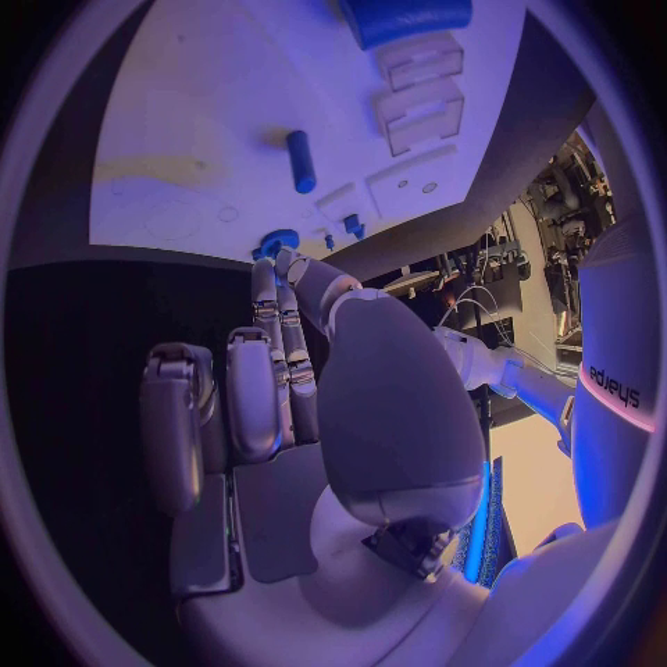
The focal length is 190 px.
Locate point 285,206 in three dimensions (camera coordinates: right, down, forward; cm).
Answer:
(-5.0, -11.9, 19.7)

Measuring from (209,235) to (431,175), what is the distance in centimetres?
28.4

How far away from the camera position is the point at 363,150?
0.145 m

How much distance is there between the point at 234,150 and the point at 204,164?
1.03 inches

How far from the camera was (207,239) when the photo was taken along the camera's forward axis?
7.87 inches

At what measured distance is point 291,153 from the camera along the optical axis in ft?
0.363

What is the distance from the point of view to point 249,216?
0.191 metres

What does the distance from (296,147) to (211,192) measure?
0.091 meters

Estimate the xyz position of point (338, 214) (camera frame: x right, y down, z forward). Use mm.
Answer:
(14, -130, 237)

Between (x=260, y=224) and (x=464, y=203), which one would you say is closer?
(x=260, y=224)

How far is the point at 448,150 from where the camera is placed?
14.2 centimetres

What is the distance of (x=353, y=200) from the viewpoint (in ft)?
0.707

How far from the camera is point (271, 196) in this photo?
0.175 m

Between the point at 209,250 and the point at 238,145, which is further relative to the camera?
the point at 209,250

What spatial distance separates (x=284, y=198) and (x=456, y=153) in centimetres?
20.4

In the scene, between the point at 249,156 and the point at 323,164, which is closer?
the point at 249,156

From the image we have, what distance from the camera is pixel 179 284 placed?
21.8cm

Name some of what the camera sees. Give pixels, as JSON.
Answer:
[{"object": "board", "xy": [193, 125]}]
